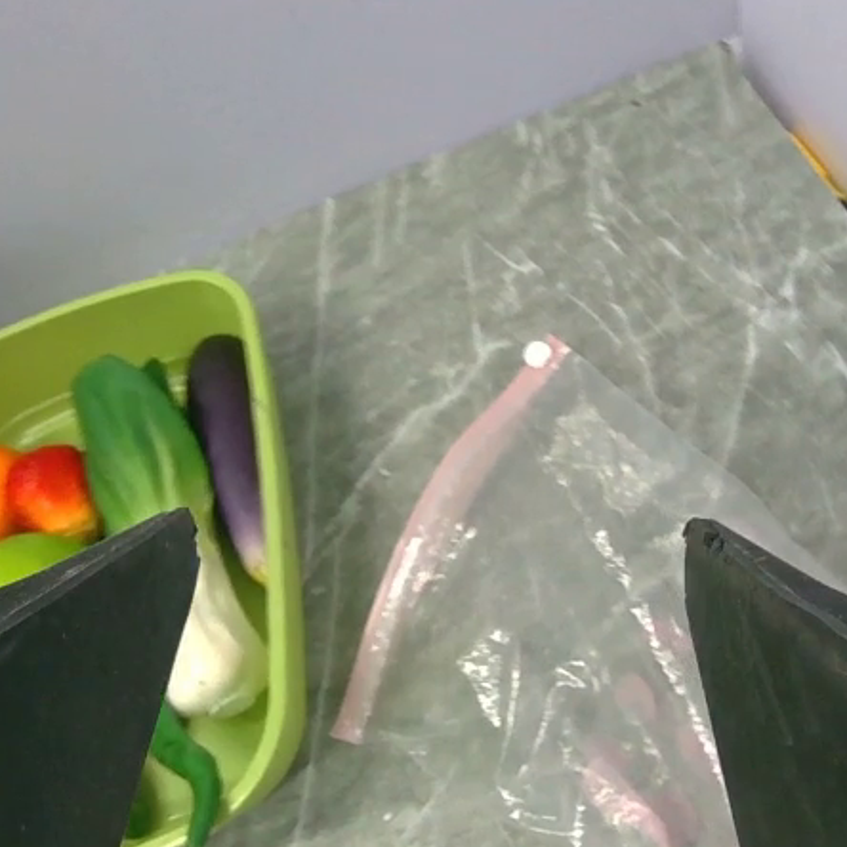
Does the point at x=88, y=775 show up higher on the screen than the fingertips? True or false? False.
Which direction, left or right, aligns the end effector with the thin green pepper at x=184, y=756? Should be left.
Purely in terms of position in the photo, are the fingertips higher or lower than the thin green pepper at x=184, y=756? The fingertips are higher in the photo.
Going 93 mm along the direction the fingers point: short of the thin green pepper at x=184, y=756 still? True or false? false
